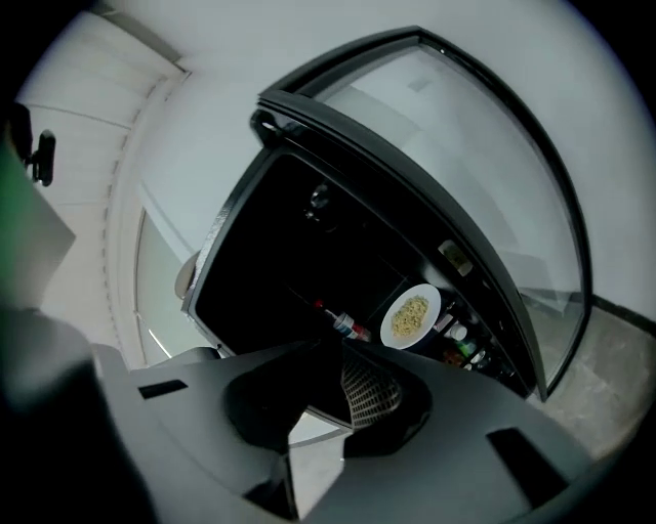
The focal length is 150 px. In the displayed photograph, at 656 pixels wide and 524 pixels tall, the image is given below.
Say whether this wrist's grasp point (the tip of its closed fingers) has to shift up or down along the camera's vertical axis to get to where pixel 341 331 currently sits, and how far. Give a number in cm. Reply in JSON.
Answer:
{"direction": "down", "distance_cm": 16.2}

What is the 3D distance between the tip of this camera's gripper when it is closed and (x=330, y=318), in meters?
0.394

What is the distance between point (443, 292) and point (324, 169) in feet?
0.869

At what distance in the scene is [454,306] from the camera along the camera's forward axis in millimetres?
223

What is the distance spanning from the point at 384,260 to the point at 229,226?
0.421 meters

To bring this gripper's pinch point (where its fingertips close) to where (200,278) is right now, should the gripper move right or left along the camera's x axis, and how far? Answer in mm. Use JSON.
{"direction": "left", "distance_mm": 204}

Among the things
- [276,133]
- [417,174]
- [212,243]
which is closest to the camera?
[417,174]

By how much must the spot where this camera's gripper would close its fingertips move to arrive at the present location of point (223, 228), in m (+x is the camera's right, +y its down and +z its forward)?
(-0.143, -0.102, 0.087)

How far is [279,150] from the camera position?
17.1cm

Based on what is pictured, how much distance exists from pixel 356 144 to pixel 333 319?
0.461 m

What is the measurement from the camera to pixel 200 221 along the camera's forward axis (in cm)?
52.2

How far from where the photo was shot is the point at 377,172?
0.118m

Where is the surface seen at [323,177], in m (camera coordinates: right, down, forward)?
(-0.007, -0.106, 0.177)

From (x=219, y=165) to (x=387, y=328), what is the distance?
0.777 meters

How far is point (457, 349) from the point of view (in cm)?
41.2

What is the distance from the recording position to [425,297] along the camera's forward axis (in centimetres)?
27.6

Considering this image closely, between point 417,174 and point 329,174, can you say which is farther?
point 329,174

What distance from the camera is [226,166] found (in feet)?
1.529

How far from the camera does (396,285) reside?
47.5 cm

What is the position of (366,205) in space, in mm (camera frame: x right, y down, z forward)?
(43, -67, 171)

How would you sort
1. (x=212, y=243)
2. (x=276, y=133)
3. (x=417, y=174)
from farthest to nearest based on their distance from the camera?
(x=212, y=243) > (x=276, y=133) > (x=417, y=174)

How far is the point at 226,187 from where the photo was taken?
1.582 feet

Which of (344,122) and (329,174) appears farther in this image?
(329,174)

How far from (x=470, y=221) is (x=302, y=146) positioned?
0.655 ft

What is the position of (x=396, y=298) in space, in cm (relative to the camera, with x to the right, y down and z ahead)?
(22.0, 11.7, 48.0)

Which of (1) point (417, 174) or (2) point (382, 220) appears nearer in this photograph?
(1) point (417, 174)

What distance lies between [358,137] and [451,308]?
28.1cm
